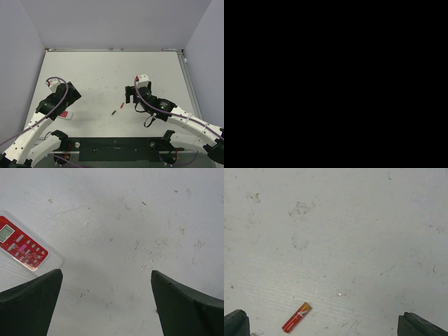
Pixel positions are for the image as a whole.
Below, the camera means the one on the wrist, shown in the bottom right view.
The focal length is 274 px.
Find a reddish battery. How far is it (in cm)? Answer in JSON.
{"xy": [296, 317], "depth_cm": 32.8}
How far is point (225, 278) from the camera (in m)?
0.353
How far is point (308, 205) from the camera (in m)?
0.369
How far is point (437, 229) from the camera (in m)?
0.351
